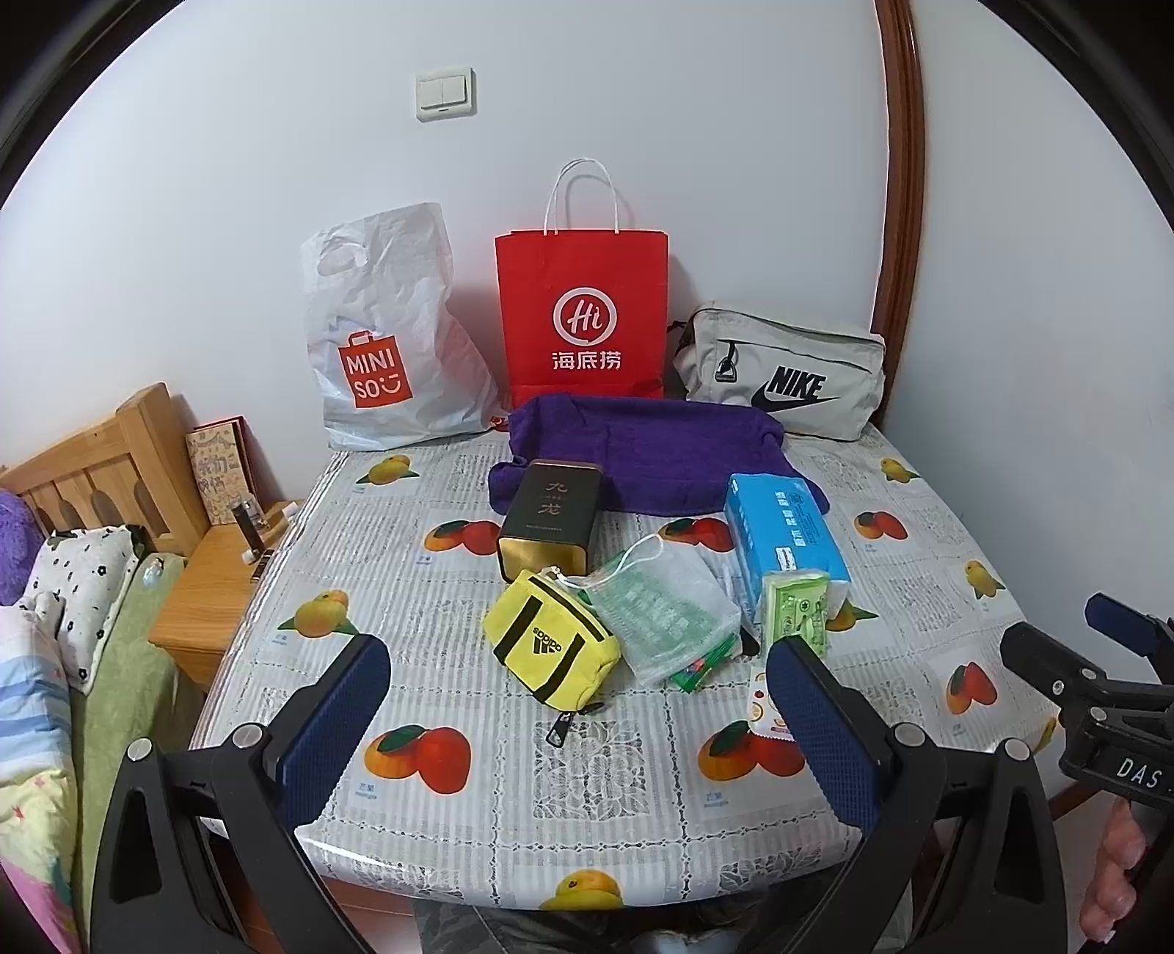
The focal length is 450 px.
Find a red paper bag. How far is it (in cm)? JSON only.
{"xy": [583, 309], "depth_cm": 56.2}
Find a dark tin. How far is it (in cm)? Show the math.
Location: (550, 514)
Edge pixels: (505, 516), (592, 530)
Span in the image = sqrt((592 - 505)^2 + (530 - 516)^2) = 88 px
True span: about 7.9 cm
Distance from the camera = focal length * true span / span in the image = 450 * 7.9 / 88 = 40.4 cm
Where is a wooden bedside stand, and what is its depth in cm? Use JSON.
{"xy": [213, 573], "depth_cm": 63.7}
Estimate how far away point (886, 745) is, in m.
0.060
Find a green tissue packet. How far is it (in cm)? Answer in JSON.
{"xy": [796, 610], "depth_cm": 31.2}
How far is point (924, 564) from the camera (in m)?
0.415
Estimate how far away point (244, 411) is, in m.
0.693
